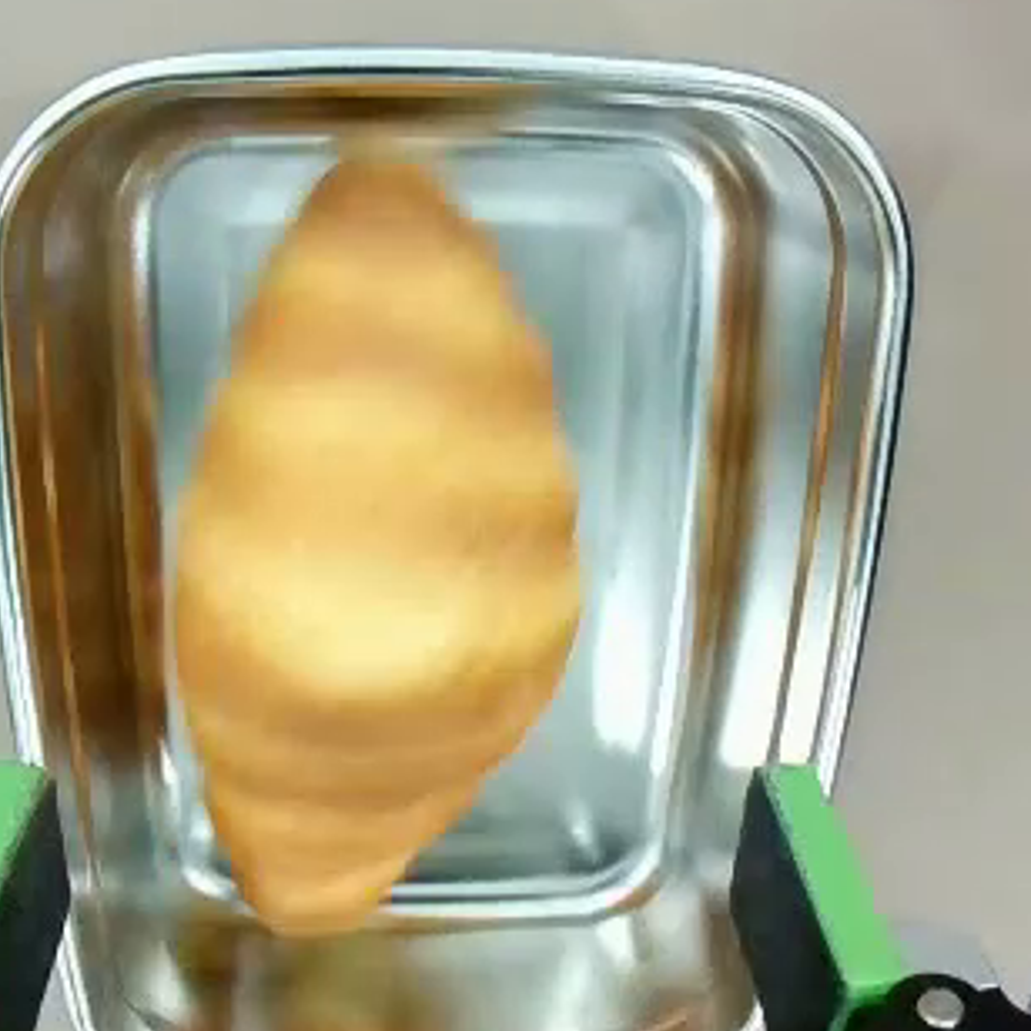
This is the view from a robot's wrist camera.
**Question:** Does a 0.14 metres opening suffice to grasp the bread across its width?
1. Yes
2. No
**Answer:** 1.

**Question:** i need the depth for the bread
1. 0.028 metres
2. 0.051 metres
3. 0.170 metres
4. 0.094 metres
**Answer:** 3.

